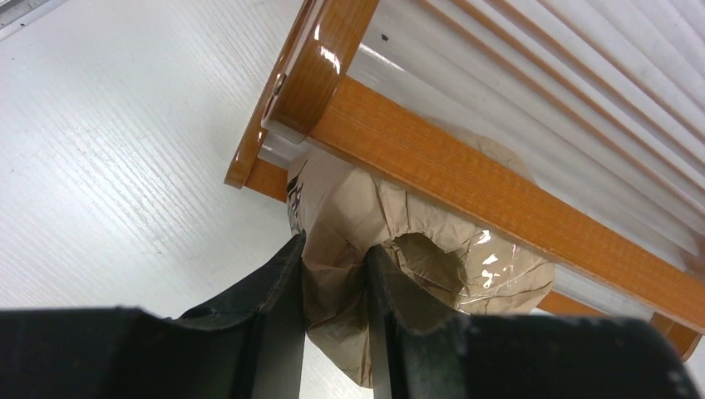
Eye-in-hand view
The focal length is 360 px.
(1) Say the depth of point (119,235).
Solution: 23.3 cm.
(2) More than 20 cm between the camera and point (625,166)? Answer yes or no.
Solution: Yes.
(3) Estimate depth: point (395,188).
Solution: 12.8 cm.
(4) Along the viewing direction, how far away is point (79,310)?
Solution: 3.3 cm.
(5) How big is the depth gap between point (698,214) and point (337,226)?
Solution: 25.8 cm.
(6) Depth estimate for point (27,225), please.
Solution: 21.7 cm.
